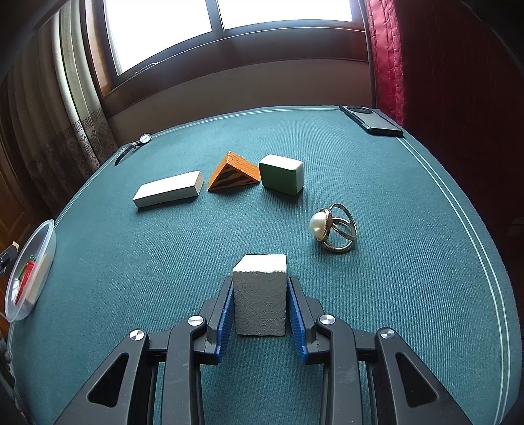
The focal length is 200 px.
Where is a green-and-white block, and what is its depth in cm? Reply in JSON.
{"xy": [282, 178], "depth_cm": 18.4}
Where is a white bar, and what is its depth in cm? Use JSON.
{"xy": [169, 193], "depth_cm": 20.9}
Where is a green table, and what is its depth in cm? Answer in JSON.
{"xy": [409, 294], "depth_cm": 10.8}
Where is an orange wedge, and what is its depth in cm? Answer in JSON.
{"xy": [234, 172], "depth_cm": 20.1}
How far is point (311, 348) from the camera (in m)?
0.07
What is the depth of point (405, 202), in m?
0.17
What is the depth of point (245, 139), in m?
0.30
